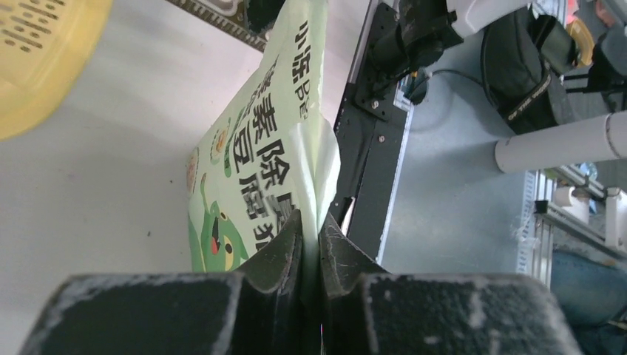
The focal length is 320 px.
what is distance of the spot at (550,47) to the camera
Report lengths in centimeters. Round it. 64 cm
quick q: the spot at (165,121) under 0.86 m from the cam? yes
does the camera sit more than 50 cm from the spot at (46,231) no
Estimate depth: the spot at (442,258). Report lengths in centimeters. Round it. 53 cm
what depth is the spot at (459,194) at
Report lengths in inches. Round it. 22 in
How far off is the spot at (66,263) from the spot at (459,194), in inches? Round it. 22 in
